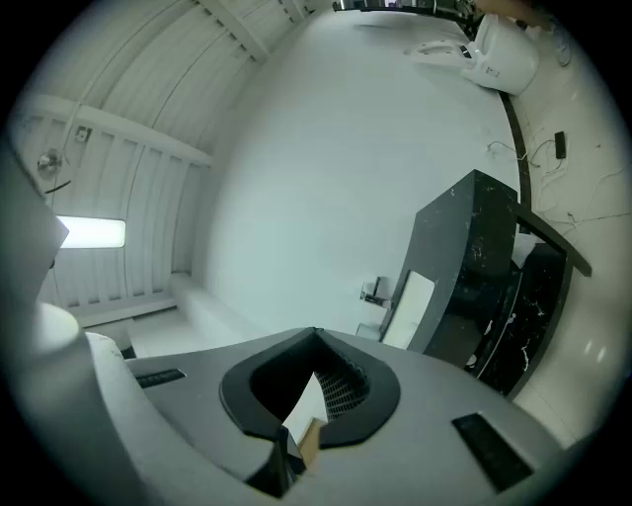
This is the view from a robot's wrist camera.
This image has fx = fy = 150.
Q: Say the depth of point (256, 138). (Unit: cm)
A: about 121.6 centimetres
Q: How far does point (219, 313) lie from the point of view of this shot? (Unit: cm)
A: about 118.2 centimetres
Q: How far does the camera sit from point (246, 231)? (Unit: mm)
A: about 1252 millimetres
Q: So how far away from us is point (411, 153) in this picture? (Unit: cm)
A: about 71.7 centimetres
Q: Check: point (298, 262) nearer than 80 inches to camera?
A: yes
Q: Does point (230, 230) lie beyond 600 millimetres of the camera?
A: yes
